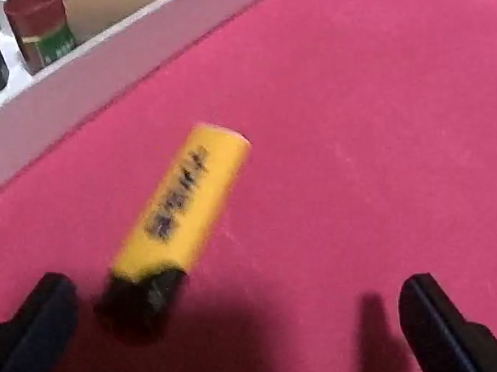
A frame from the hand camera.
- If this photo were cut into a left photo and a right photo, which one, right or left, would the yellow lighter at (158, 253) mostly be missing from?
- right
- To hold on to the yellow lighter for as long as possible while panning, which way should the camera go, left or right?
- left
